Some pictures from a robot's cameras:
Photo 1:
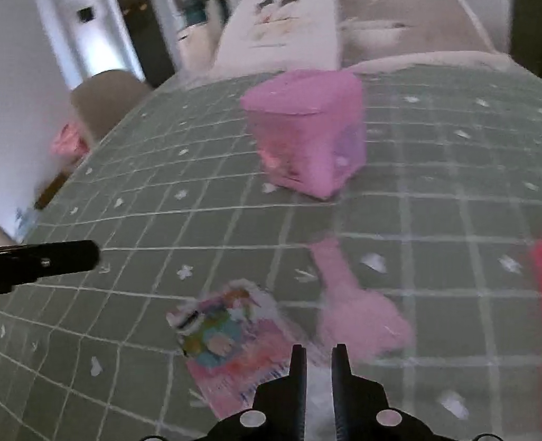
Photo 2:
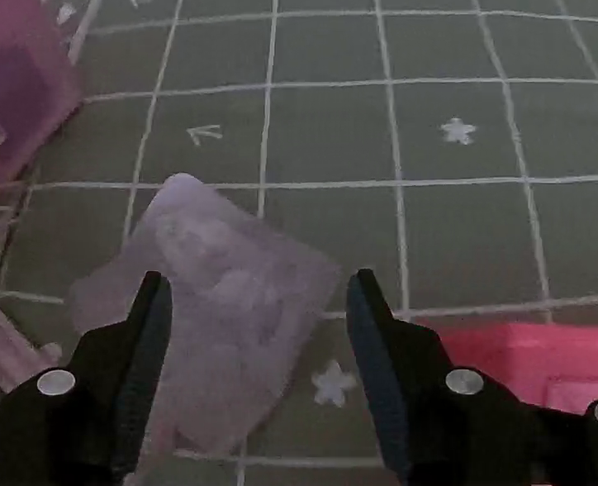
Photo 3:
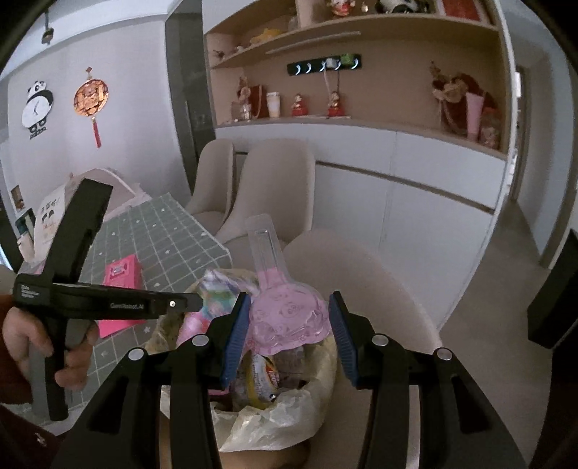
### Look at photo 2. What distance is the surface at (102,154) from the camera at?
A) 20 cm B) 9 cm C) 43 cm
A

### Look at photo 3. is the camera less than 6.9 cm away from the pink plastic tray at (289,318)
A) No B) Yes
A

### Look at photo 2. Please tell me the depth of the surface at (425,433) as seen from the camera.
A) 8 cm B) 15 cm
A

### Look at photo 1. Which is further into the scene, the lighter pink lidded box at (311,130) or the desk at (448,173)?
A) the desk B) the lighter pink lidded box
A

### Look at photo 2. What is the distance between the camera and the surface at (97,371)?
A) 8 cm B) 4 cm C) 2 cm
A

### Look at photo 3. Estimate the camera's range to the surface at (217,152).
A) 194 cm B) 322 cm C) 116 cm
C

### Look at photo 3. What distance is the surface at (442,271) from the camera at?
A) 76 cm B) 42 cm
A

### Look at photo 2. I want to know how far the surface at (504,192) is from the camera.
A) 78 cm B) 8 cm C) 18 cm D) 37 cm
C

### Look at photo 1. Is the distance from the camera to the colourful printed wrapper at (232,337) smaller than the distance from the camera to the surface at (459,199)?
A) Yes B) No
A

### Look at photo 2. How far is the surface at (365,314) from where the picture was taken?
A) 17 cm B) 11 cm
B

